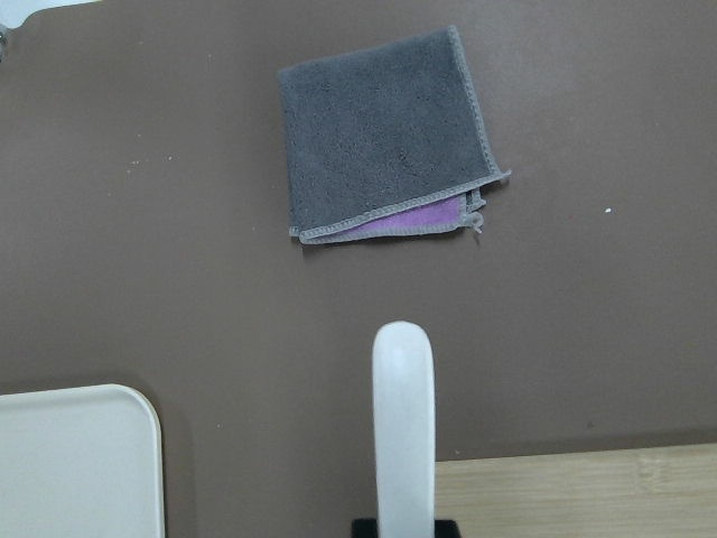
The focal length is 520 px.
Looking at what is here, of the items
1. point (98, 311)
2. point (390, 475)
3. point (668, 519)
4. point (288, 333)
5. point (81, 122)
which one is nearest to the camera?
point (390, 475)

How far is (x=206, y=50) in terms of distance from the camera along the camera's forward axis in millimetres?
376

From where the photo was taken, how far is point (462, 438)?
30.0 centimetres

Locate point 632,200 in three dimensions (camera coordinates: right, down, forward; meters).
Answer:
(0.158, -0.039, 0.300)

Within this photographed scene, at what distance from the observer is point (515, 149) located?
0.318 metres

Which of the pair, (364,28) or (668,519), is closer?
(668,519)

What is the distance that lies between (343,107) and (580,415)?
23.4 centimetres

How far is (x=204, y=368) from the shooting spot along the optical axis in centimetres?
34.1

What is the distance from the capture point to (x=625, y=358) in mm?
288

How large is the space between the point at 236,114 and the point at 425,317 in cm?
19.3

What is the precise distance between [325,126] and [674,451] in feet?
0.887

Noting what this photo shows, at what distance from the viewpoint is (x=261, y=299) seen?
340 mm

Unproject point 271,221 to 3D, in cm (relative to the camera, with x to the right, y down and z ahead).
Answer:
(-5.9, -3.1, 34.6)

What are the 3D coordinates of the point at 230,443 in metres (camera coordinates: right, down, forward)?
(-0.083, 0.112, 0.330)

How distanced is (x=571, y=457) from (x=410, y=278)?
132mm

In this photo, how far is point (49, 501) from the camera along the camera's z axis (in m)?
0.349

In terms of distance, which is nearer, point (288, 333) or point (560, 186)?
point (560, 186)

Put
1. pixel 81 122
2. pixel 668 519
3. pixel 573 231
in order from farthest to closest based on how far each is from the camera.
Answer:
pixel 81 122
pixel 573 231
pixel 668 519

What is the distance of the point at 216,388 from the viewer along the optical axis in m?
0.337

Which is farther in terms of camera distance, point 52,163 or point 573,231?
point 52,163

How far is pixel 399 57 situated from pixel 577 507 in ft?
0.917

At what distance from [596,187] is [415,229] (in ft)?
0.357

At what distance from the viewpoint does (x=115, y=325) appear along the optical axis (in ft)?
1.180
